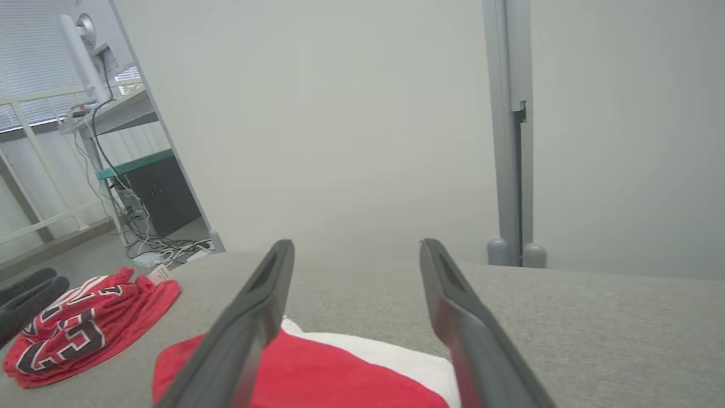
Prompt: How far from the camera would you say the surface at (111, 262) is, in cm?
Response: Approx. 184.2 centimeters

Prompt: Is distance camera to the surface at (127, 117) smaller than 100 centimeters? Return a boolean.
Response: False

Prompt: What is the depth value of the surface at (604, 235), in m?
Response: Approx. 0.533 meters

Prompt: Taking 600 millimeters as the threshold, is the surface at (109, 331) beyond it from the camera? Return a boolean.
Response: False

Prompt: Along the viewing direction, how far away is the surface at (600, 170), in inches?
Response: Approx. 19.7 inches

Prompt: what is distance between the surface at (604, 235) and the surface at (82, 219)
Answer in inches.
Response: Approx. 126.6 inches

